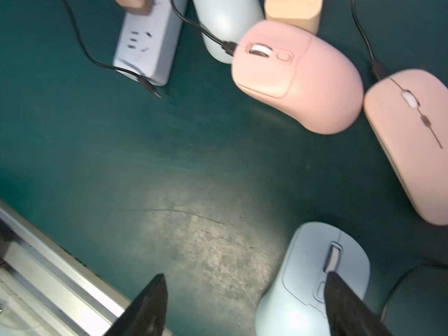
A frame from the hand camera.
What's your best estimate of how long the pink mouse @ (289,69) is? Answer: Roughly 11.2 centimeters.
What distance separates the wireless mouse @ (422,126) from the white plastic power strip @ (148,38)? Answer: Roughly 24.2 centimeters.
which is nearer, the pink mouse @ (289,69) or the white plastic power strip @ (148,38) Answer: The pink mouse.
